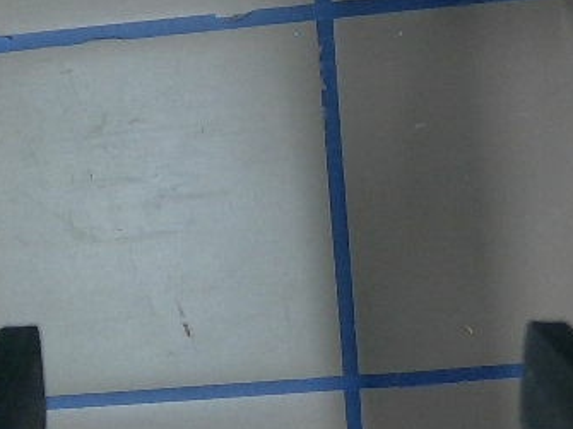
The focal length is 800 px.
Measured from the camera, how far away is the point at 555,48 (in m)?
0.47

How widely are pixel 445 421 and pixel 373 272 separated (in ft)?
0.37

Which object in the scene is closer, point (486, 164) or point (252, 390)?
point (486, 164)

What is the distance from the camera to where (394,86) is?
47.6cm

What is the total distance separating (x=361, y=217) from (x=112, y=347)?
18.2 cm

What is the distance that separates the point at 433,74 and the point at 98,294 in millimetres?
250

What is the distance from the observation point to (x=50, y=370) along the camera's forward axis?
0.53 m

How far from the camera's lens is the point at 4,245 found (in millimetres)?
501

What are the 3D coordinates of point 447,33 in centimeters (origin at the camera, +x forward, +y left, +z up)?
(46.7, -9.3, 10.6)

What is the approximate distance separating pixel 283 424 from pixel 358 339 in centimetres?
7.8

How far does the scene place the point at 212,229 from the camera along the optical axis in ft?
1.64

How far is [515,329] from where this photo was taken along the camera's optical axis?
0.52m

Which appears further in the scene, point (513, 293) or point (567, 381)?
point (513, 293)

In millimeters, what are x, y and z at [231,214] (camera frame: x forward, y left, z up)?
(497, 34, 0)

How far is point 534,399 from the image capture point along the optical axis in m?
0.15

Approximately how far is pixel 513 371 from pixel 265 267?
0.564ft

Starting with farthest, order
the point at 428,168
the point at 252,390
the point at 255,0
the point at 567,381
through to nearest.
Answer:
the point at 252,390, the point at 428,168, the point at 255,0, the point at 567,381

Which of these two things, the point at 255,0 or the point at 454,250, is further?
the point at 454,250

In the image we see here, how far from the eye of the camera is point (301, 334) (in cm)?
52.2

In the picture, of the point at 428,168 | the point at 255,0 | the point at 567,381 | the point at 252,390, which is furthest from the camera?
the point at 252,390

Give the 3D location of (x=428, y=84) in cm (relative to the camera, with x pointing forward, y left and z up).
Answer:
(47.6, -8.4, 7.7)

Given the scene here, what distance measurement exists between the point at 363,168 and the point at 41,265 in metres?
0.21

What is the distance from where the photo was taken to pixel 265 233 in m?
0.50
